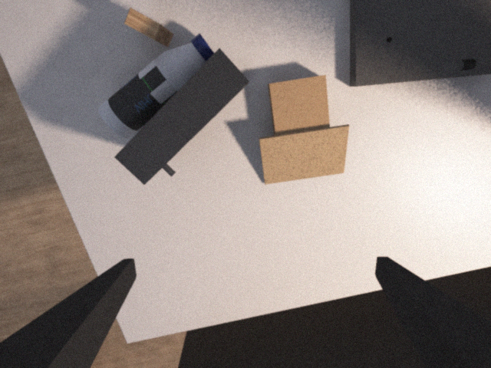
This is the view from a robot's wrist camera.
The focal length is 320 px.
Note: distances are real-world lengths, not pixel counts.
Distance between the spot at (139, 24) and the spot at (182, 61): 2.1 inches
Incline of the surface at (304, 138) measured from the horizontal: 28 degrees
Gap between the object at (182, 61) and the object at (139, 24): 0.3 inches
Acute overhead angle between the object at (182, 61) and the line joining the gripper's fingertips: 36 degrees
